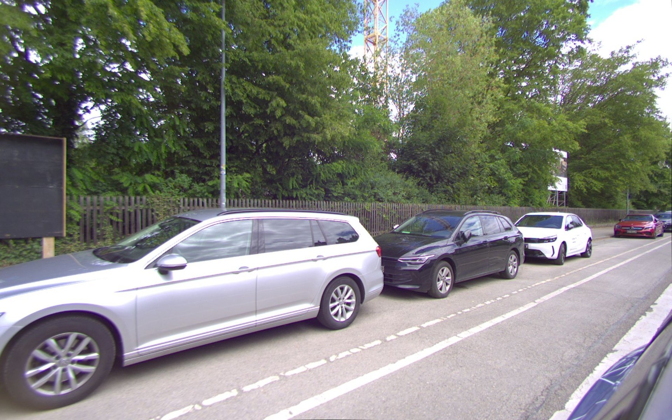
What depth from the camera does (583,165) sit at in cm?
3041

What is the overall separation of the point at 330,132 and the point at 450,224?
3.52 metres

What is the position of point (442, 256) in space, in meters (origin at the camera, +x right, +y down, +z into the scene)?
(1.89, 0.82, 5.89)

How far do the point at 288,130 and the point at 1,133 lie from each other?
5428 mm

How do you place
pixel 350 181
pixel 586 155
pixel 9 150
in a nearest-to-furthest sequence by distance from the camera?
pixel 9 150 < pixel 350 181 < pixel 586 155

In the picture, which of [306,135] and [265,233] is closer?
[265,233]

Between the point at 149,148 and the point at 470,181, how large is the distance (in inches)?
542

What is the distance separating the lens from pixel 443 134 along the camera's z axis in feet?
47.5

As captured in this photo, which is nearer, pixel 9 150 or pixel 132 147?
pixel 9 150

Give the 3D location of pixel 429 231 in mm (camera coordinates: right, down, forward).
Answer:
(1899, 480, 6738)

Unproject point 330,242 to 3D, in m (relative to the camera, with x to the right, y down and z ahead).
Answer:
(-0.01, 0.44, 4.37)

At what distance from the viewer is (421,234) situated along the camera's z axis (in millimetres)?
6455

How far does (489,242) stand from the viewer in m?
6.85

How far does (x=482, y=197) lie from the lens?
55.1 feet

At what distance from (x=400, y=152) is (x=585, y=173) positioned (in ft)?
60.5

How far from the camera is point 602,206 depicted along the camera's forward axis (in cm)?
2959

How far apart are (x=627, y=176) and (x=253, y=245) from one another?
3180 cm

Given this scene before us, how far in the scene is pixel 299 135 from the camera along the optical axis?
8.76 meters

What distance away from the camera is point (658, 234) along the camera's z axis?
761 inches

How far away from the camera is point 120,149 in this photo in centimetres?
746

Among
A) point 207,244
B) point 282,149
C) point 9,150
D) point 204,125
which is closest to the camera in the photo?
point 207,244

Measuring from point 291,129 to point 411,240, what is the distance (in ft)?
15.1

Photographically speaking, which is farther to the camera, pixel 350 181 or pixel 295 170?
pixel 350 181
